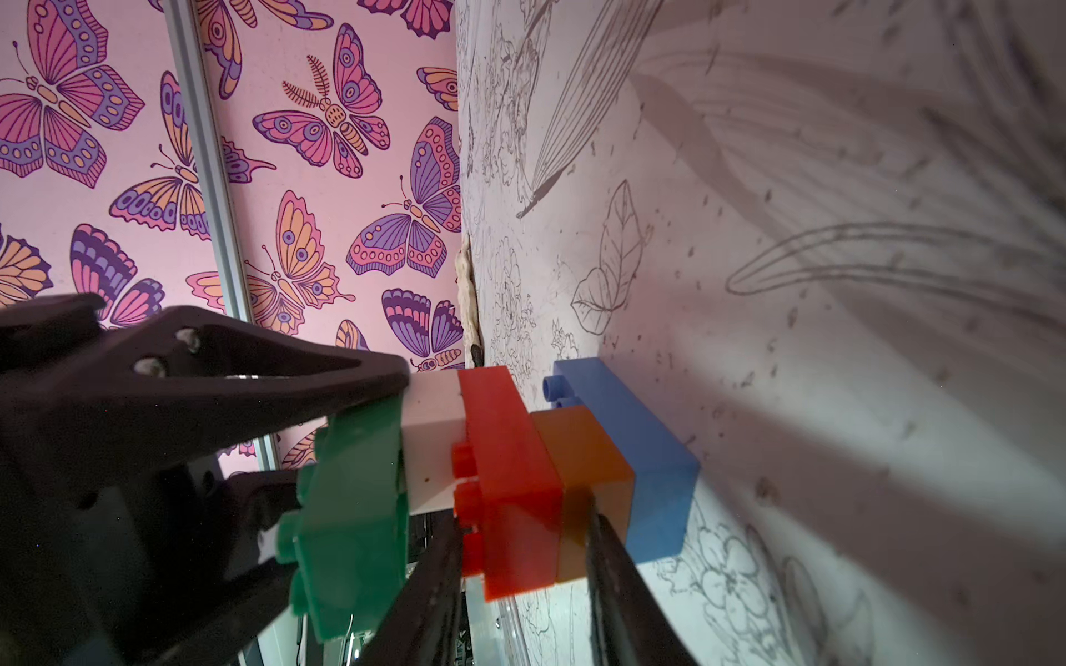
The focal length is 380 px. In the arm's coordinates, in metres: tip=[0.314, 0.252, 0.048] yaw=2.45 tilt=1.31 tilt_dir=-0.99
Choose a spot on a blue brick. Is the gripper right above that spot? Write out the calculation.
Blue brick: pixel (583, 382)
Going straight down, the gripper lands at: (526, 539)
Gap right in the picture ≈ -0.039 m, ignoring height (the point only appears right of the landing spot because of the viewpoint)
Gap up in the picture ≈ 0.024 m
Picture right, in the arm's axes = (cos(yaw), sin(yaw)) = (cos(2.45), sin(2.45)) = (-0.770, 0.638)
Picture up, in the arm's axes = (-sin(yaw), cos(yaw)) = (-0.638, -0.770)
Move = gap right · picture right + gap up · picture up = -0.039 · (-0.770, 0.638) + 0.024 · (-0.638, -0.770) = (0.015, -0.043) m
New position = tip + move = (0.314, 0.252) + (0.015, -0.043) = (0.329, 0.209) m
Length of the move = √(0.015² + (-0.043)²) = 0.046 m
Lined up (within 0.02 m)? 0.046 ≥ 0.02, so no
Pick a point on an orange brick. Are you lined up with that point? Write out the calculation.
Orange brick: pixel (594, 470)
Going straight down, the gripper lands at: (526, 539)
Gap right in the picture ≈ 0.002 m
Gap up in the picture ≈ 0.016 m
Picture right, in the arm's axes = (cos(yaw), sin(yaw)) = (cos(2.45), sin(2.45)) = (-0.770, 0.638)
Picture up, in the arm's axes = (-sin(yaw), cos(yaw)) = (-0.638, -0.770)
Move = gap right · picture right + gap up · picture up = 0.002 · (-0.770, 0.638) + 0.016 · (-0.638, -0.770) = (-0.012, -0.011) m
New position = tip + move = (0.314, 0.252) + (-0.012, -0.011) = (0.302, 0.241) m
Length of the move = √((-0.012)² + (-0.011)²) = 0.016 m
Lined up (within 0.02 m)? 0.016 < 0.02, so yes
